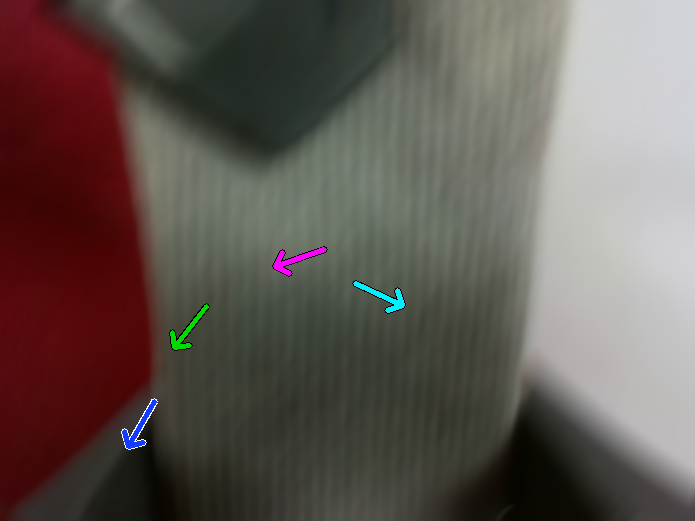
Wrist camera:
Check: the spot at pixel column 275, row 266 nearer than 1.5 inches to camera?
Nope
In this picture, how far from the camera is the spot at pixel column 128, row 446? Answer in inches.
3.5 inches
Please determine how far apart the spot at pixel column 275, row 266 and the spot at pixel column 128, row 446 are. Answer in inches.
1.2 inches
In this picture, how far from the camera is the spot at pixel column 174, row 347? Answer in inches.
3.6 inches
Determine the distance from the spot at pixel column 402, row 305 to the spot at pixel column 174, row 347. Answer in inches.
1.2 inches
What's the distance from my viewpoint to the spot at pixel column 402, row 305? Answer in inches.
3.5 inches
